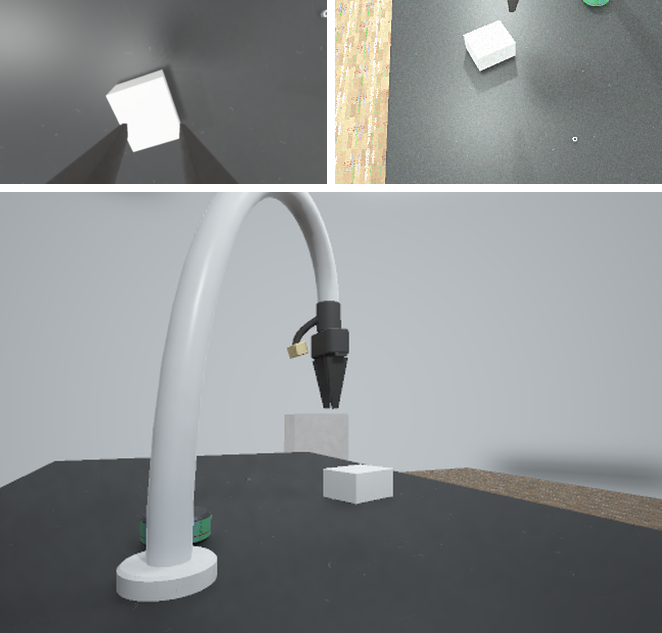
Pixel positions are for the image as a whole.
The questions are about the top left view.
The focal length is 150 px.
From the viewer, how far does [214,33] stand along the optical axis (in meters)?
0.256

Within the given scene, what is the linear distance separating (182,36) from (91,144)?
27.8cm

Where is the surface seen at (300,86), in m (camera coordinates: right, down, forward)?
(0.256, -0.010, 0.290)

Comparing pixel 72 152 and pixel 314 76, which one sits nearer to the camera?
pixel 314 76

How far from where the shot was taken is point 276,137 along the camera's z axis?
326mm

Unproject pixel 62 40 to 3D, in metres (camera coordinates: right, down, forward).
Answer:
(-0.165, -0.084, 0.254)

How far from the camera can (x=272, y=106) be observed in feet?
0.991

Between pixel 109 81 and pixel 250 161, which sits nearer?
pixel 109 81

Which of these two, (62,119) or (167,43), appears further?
(62,119)

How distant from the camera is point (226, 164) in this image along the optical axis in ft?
1.138

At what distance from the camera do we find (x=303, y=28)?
0.257 m

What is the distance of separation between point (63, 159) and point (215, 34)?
1.286ft

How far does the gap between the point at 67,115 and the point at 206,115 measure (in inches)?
10.61

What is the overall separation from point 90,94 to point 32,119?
5.05 inches

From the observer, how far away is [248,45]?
263mm

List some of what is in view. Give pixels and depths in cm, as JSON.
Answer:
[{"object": "nut", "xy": [323, 14], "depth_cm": 24.5}, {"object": "box", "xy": [145, 110], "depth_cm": 23.7}]

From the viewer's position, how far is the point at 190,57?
0.268 m

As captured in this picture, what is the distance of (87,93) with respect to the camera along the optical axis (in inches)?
11.21
